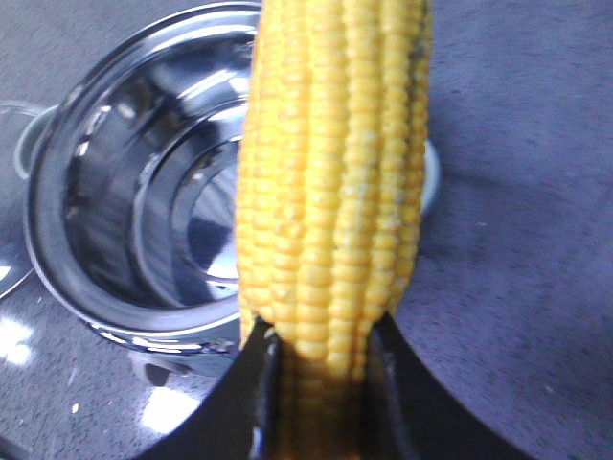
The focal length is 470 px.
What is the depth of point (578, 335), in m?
0.316
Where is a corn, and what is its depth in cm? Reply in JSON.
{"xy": [330, 170], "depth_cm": 9.4}
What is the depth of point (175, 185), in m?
0.416
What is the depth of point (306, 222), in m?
0.095
